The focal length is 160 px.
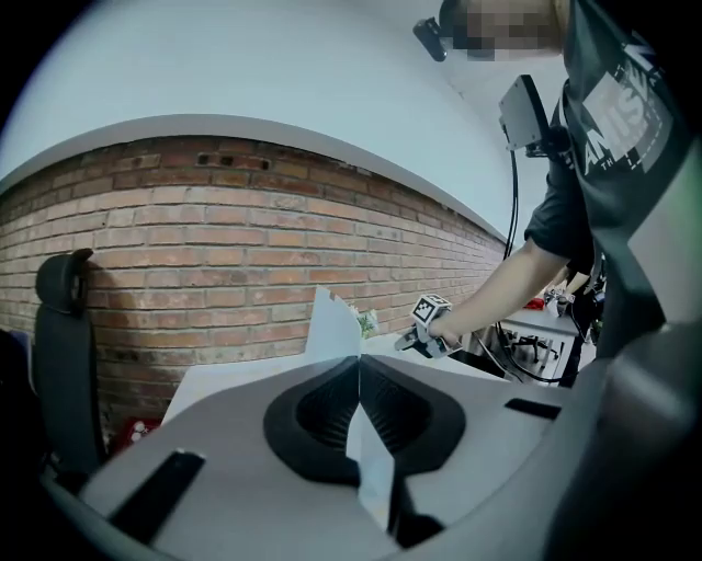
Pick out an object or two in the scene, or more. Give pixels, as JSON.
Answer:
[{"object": "thin sheet", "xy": [329, 330]}]

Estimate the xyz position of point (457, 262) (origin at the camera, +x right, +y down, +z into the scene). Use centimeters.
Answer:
(72.4, -11.1, 103.1)

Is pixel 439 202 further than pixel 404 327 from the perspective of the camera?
Yes

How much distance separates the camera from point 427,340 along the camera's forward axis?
384 mm

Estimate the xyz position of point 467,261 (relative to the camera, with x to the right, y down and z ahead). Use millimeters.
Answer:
(882, -132, 1124)

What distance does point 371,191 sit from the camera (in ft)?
2.063

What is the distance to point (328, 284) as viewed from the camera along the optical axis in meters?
0.566

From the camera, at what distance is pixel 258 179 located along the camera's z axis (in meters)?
0.420

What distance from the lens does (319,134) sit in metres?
0.368

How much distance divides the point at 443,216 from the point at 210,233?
112.9 cm

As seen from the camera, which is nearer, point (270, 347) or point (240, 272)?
point (240, 272)

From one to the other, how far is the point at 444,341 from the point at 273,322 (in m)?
0.489

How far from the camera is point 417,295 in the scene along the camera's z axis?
2.674ft

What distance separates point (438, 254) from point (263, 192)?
0.902m

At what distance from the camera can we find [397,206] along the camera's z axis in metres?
0.708

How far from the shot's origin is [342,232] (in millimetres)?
581

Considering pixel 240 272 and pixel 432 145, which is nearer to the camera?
pixel 240 272

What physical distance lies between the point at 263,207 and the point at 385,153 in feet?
1.431
